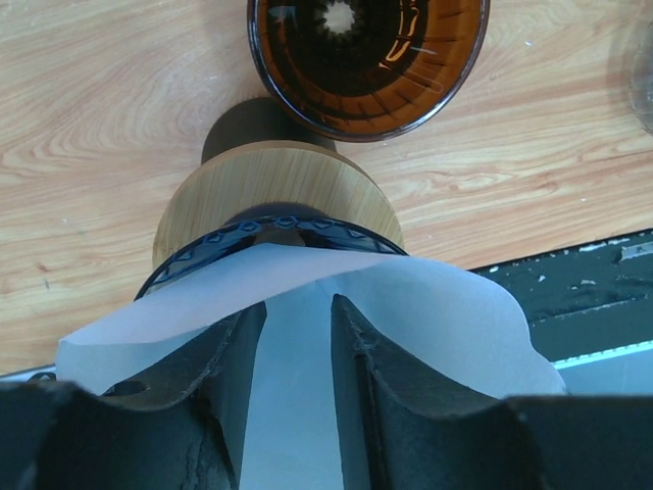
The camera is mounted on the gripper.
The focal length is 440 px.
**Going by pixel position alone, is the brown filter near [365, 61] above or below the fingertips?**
In the 2D image, the brown filter near [365, 61] is above the fingertips.

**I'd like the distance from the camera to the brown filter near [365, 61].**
248 mm from the camera.

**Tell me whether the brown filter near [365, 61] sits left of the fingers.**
no

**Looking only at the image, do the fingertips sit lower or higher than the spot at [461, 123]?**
The fingertips are lower in the image.

